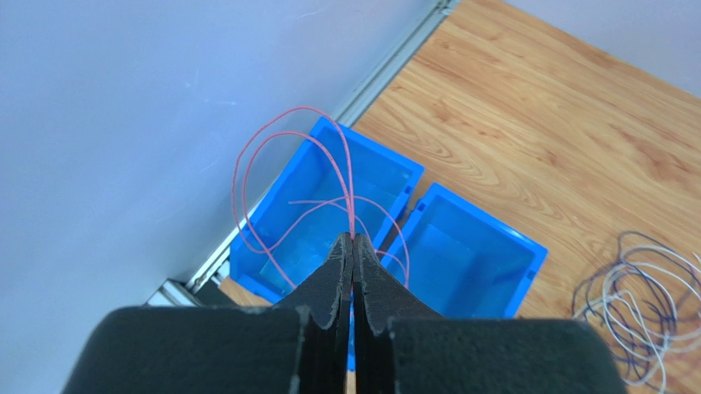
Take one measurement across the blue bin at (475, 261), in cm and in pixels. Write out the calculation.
Physical size ≈ 15.1 cm
Edges: (403, 227), (523, 298)
Apparent size = √((523 − 403)² + (298 − 227)²) = 139 px
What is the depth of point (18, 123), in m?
0.246
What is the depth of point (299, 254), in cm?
51.9
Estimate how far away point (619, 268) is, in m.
0.496
